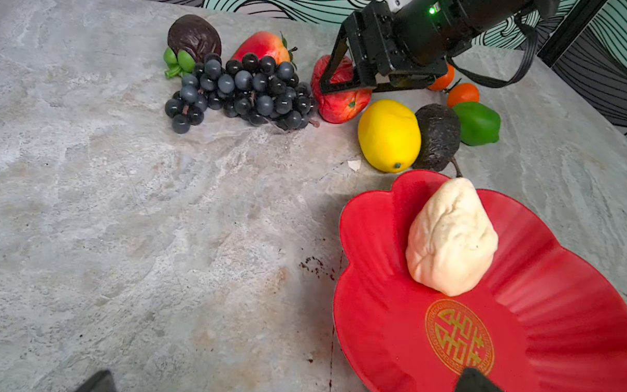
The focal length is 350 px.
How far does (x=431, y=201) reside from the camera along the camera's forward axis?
0.305 m

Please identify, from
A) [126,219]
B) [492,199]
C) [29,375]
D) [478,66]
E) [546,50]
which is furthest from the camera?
[546,50]

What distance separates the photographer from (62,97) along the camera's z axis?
32.9 cm

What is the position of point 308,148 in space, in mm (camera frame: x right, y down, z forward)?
(-8, -49, 390)

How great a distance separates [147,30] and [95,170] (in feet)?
0.776

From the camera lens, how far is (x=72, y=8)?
42.0 centimetres

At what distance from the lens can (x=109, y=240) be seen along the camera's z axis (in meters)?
0.260

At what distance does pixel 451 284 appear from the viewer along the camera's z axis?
28.8cm

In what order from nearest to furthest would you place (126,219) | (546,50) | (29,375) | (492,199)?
1. (29,375)
2. (126,219)
3. (492,199)
4. (546,50)

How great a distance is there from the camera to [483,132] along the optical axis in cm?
46.1

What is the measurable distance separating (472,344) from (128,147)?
0.344 meters

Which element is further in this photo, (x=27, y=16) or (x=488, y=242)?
(x=27, y=16)

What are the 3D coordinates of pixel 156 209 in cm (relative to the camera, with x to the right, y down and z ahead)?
(-13.4, 1.1, 28.8)

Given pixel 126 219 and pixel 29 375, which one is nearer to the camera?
pixel 29 375

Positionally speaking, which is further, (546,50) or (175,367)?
(546,50)

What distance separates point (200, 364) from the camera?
9.06 inches

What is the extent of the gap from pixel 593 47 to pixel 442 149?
602 mm

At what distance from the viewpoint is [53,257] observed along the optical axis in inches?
9.42

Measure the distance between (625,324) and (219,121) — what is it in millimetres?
395

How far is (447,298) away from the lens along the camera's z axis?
0.322 metres

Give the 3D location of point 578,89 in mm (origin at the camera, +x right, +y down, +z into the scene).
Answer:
(558, -213, 783)

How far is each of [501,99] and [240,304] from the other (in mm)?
548

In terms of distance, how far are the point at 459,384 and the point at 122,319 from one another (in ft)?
0.715
